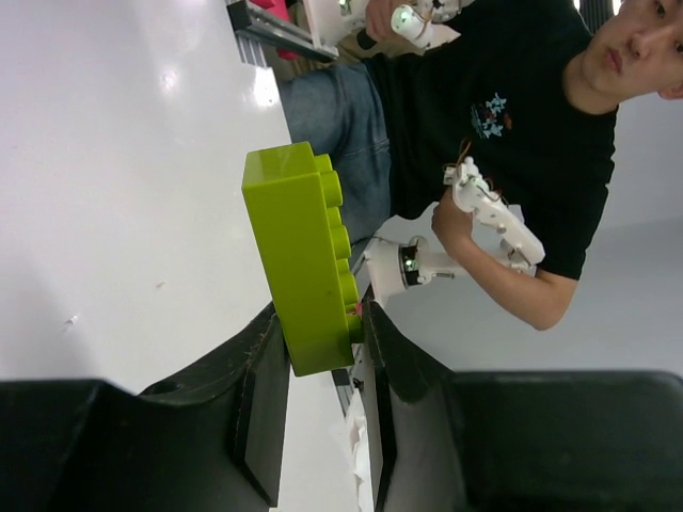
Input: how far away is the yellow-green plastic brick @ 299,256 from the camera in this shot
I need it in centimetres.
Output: Roughly 11 centimetres.
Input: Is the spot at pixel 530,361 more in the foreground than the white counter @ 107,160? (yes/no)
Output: no
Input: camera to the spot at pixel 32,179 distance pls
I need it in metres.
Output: Roughly 0.24 metres from the viewpoint.
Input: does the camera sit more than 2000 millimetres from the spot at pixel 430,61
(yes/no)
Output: no
